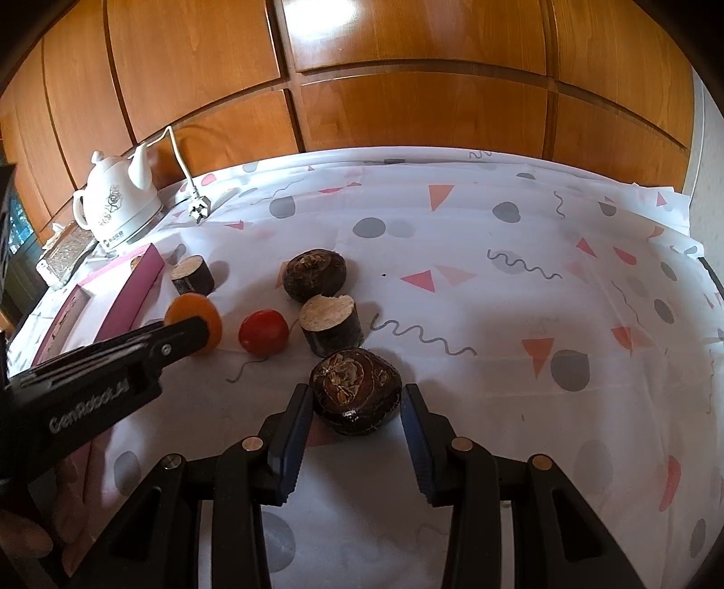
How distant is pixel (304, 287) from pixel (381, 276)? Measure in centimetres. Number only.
5.8
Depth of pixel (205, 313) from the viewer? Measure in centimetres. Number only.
15.4
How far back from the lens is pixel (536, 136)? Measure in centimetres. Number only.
28.1
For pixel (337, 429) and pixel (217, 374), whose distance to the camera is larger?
pixel (217, 374)
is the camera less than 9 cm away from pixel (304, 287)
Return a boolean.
False
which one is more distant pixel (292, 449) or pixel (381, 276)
pixel (381, 276)
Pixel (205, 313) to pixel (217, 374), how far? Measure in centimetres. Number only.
3.8
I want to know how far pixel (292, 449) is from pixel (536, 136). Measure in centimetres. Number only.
46.7
